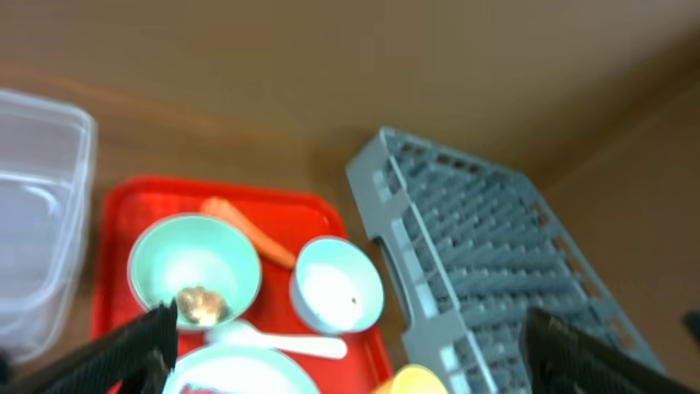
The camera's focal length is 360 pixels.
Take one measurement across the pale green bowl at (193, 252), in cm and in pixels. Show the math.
True size ≈ 12.1 cm
Opposite edges: (131, 253), (261, 279)
Apparent size = √((261 − 131)² + (279 − 253)²) = 133 px
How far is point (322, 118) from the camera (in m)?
0.611
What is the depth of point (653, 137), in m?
0.839
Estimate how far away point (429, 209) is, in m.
0.667
